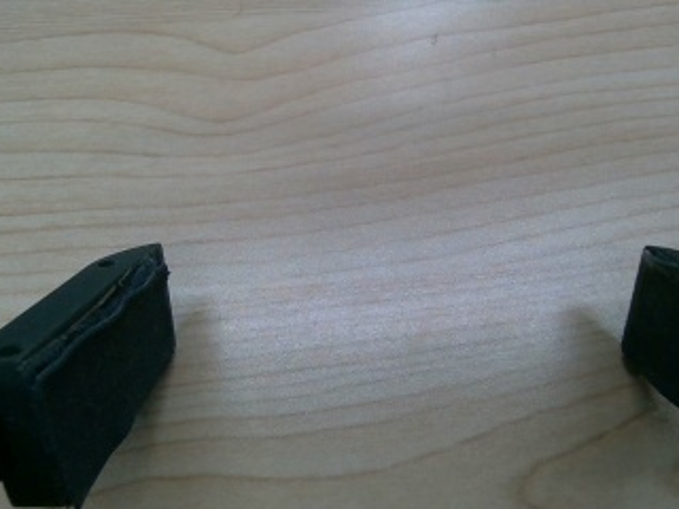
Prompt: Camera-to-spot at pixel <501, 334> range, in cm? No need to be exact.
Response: ~11 centimeters

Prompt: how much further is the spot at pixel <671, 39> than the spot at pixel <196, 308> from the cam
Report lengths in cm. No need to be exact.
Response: ~3 centimeters

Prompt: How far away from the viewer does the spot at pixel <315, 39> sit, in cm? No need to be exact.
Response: ~16 centimeters

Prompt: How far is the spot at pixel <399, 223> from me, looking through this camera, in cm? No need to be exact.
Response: ~13 centimeters

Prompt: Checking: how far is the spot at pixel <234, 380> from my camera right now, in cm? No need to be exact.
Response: ~11 centimeters

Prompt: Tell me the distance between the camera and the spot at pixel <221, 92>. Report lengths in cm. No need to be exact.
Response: ~15 centimeters

